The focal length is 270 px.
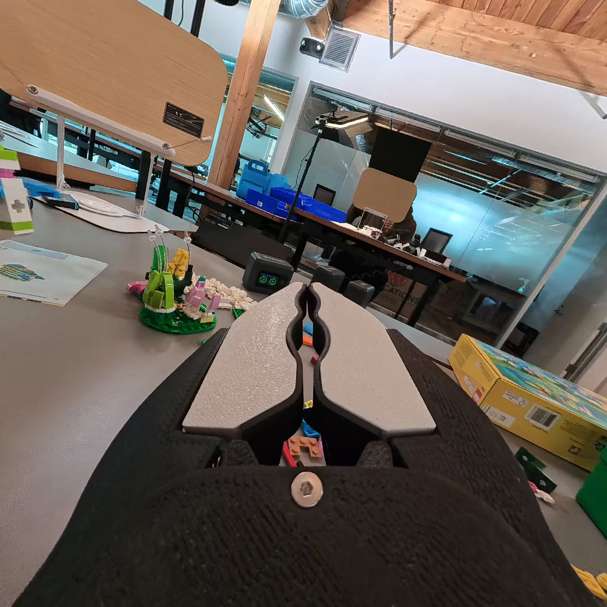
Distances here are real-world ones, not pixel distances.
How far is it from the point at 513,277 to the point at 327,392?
14.082 ft

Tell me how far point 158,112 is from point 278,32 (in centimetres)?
441.0

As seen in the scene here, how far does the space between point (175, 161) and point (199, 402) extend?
609 millimetres

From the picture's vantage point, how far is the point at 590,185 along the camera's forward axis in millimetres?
2998

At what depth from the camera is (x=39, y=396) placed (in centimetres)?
16.7

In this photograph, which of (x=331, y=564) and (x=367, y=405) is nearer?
(x=331, y=564)

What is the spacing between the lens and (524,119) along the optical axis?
2991 mm

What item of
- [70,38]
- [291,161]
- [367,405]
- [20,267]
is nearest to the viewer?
[367,405]

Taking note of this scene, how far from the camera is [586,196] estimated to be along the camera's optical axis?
3.03 metres

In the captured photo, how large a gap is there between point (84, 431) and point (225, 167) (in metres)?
3.14

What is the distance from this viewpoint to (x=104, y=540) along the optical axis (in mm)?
46

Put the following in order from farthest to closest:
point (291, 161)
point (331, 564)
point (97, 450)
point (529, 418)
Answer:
point (291, 161)
point (529, 418)
point (97, 450)
point (331, 564)

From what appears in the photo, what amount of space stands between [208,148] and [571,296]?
17.555 feet

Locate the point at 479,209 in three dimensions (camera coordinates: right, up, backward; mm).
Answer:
(2218, 1191, -3351)

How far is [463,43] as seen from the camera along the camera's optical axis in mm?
2962

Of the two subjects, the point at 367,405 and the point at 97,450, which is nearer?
the point at 367,405

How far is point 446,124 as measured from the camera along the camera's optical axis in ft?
10.62

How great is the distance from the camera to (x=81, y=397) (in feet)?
0.58

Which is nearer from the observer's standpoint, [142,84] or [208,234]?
[142,84]

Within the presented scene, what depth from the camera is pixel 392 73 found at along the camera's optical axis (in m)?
3.28

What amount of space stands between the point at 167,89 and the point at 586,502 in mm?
843

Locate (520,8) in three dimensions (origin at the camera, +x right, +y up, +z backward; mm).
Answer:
(2175, 2958, -2646)

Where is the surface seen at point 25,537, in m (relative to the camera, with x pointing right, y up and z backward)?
(-0.112, -0.095, -0.112)
